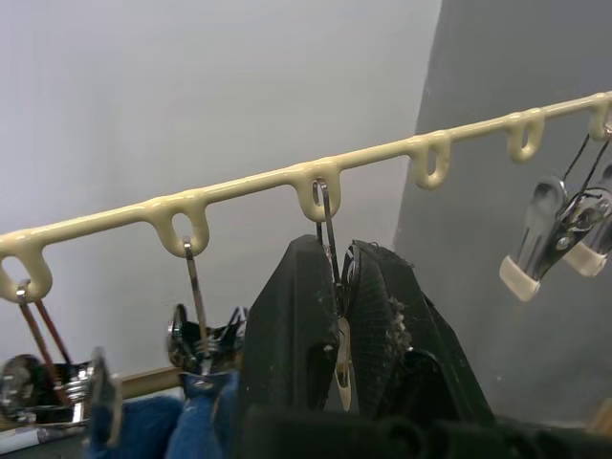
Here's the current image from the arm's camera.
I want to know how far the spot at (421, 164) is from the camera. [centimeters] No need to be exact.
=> 14 cm
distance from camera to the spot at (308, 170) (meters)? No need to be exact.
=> 0.12 m
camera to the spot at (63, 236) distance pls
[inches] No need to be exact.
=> 5 in
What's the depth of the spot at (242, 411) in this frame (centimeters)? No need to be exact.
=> 6 cm
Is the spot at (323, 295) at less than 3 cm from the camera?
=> no
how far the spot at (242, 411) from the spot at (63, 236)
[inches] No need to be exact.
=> 4 in
